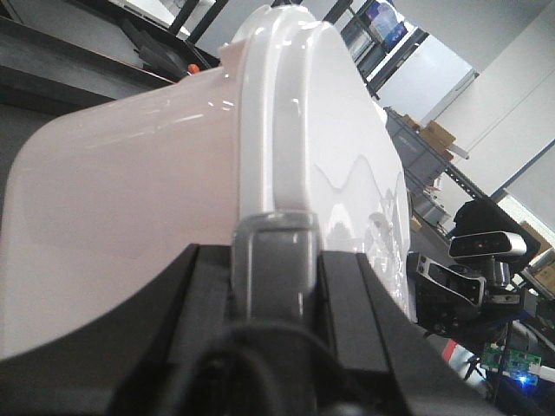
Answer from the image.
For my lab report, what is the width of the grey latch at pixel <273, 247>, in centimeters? 2 cm
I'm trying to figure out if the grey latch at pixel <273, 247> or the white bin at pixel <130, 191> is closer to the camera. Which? The grey latch
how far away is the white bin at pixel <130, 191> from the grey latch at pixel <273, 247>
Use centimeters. 8 cm
